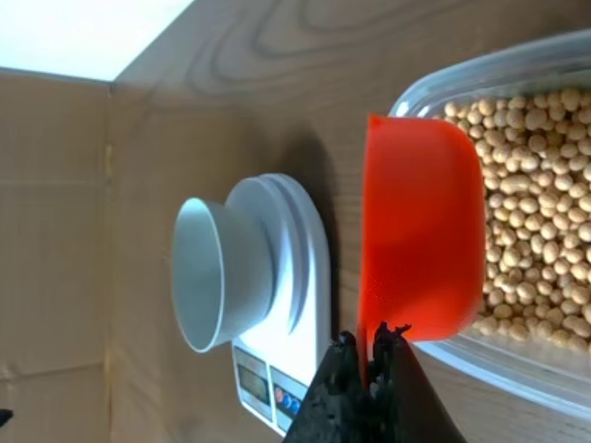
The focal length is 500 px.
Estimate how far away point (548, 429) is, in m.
0.240
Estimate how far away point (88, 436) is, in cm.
106.3
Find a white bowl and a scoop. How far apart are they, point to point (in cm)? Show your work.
White bowl: pixel (223, 262), depth ≈ 34.6 cm
Scoop: pixel (423, 185), depth ≈ 11.9 cm
Offset across the image ≈ 11.6 cm
Depth offset = 34.6 − 11.9 = 22.7 cm
Total distance = √(offset across the image² + depth offset²) = √(11.6² + 22.7²) = 25.5 cm
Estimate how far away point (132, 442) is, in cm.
92.3
